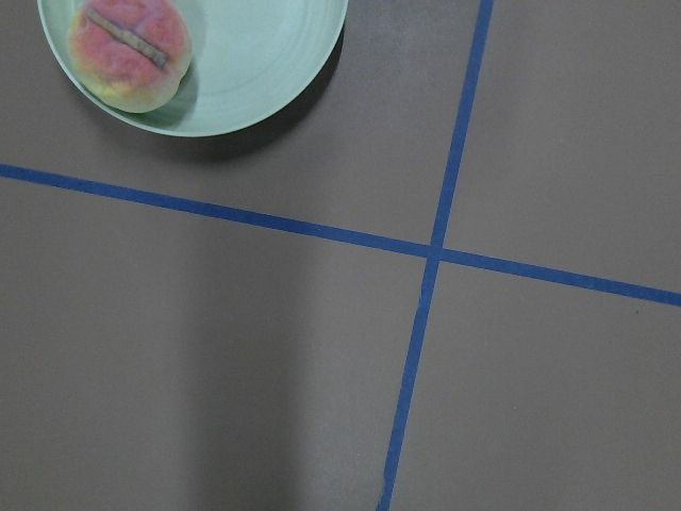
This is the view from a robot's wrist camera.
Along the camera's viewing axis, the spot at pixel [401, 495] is 39 centimetres out.
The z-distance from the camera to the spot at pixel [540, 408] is 39 centimetres.
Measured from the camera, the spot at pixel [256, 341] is 39 centimetres away.
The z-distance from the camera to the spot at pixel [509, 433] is 39 centimetres.
